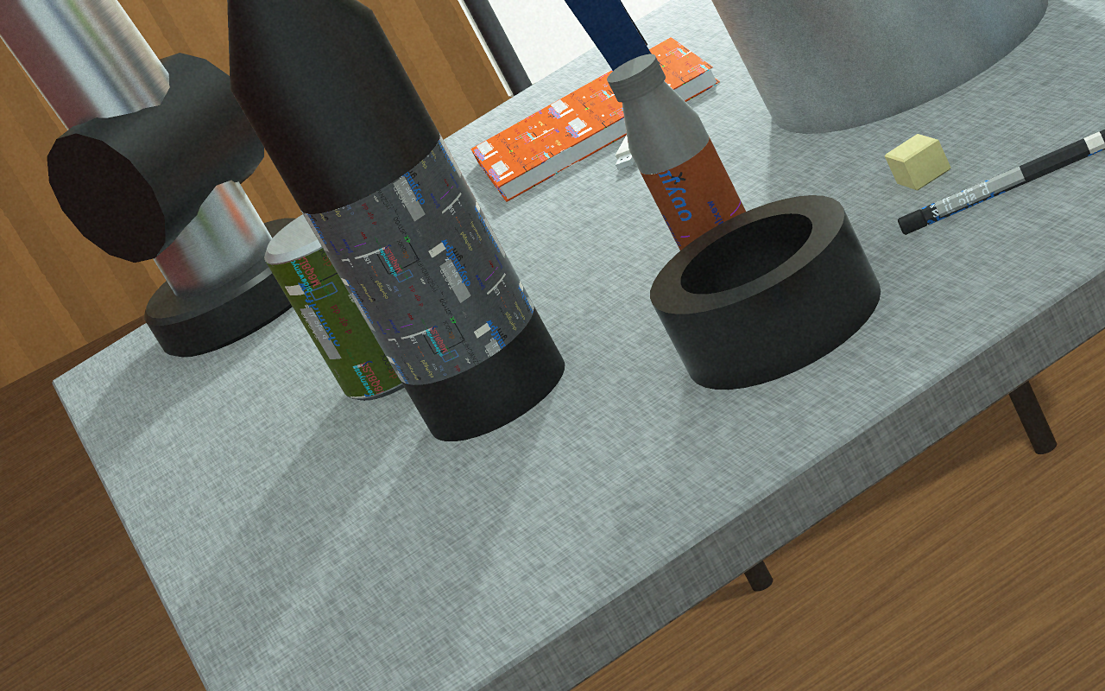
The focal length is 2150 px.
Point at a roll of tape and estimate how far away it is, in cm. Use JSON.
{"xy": [773, 305], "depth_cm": 108.2}
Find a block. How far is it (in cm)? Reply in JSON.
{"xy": [918, 161], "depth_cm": 121.4}
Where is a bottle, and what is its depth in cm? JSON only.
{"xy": [673, 152], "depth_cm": 118.7}
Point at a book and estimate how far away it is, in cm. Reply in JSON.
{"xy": [578, 125], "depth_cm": 157.4}
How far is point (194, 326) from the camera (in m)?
1.556
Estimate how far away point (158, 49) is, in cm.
465.0
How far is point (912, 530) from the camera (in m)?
2.578
